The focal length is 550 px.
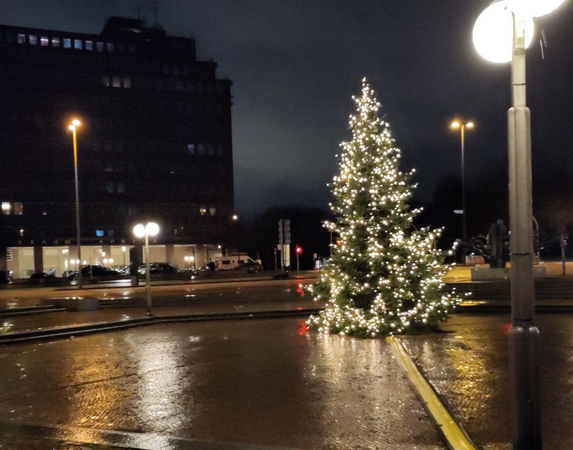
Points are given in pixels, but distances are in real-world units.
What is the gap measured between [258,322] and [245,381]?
9223 mm

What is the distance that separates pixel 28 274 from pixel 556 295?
214 feet

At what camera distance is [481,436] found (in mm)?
6285

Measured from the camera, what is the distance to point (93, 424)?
7.49 metres

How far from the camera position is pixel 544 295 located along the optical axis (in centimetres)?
2284

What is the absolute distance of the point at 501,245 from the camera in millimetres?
27266

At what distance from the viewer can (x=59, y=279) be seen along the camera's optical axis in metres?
51.1

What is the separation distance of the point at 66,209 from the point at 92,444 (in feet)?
242

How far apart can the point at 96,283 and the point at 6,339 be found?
32342 mm

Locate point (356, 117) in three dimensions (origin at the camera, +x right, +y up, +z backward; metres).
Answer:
(1.90, 2.91, -14.91)

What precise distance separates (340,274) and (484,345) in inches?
163

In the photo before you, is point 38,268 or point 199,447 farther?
point 38,268

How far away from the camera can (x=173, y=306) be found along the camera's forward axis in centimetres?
2452

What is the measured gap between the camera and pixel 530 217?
519 cm

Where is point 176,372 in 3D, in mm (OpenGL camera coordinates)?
(-2143, -2871, -10672)

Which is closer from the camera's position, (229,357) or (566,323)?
(229,357)

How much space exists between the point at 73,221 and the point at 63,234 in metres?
2.28

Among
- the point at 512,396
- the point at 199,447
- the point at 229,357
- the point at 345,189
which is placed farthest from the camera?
the point at 345,189

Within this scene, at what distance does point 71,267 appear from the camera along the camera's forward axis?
74500mm

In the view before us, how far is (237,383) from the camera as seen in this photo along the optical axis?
9.64 meters

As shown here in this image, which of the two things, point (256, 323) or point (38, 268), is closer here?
point (256, 323)

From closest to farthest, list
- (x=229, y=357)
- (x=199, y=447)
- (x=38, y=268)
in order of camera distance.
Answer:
(x=199, y=447)
(x=229, y=357)
(x=38, y=268)

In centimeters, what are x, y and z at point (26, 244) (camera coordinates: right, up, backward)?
(-3406, -258, -7206)
